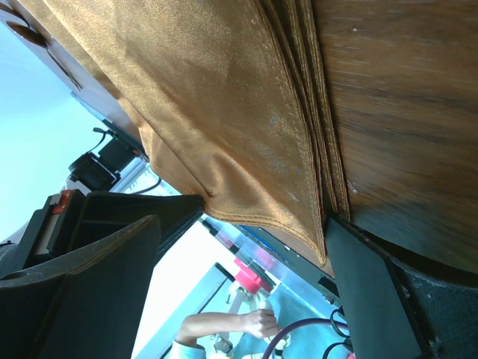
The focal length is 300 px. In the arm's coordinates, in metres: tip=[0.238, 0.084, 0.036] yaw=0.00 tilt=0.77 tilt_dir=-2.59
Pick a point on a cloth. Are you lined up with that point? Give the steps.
Cloth: pixel (218, 81)
Spot straight below the gripper: (268, 189)
Gap right in the picture ≈ -0.031 m
Gap up in the picture ≈ 0.057 m
Picture right, in the arm's axes = (cos(yaw), sin(yaw)) = (cos(0.00), sin(0.00)) = (1.000, 0.000)
Picture up, in the arm's axes = (-sin(yaw), cos(yaw)) = (0.000, 1.000)
Move = gap right × picture right + gap up × picture up = -0.031 × (1.000, 0.000) + 0.057 × (0.000, 1.000) = (-0.031, 0.057) m
Goal = tip + move = (0.238, 0.084) + (-0.031, 0.057) = (0.207, 0.141) m
Distance to move = √((-0.031)² + 0.057²) = 0.065 m
Lined up (within 0.02 m)? 0.065 ≥ 0.02, so no
